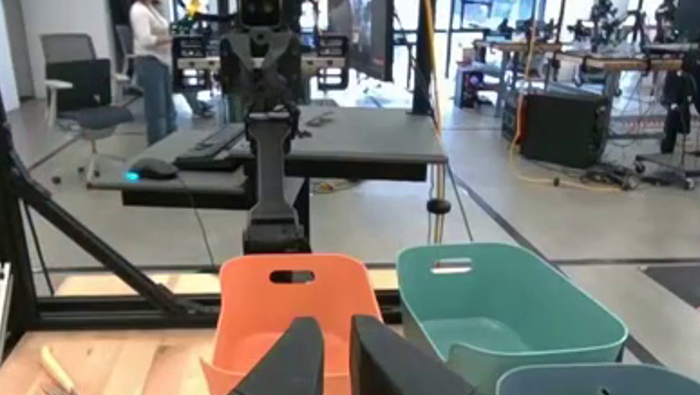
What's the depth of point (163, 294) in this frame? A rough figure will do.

about 80 centimetres

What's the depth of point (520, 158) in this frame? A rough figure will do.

about 506 centimetres

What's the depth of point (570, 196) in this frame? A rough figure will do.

about 411 centimetres

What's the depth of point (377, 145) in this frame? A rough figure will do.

about 131 centimetres

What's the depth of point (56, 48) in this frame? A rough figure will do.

about 410 centimetres

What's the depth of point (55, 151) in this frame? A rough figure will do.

about 442 centimetres

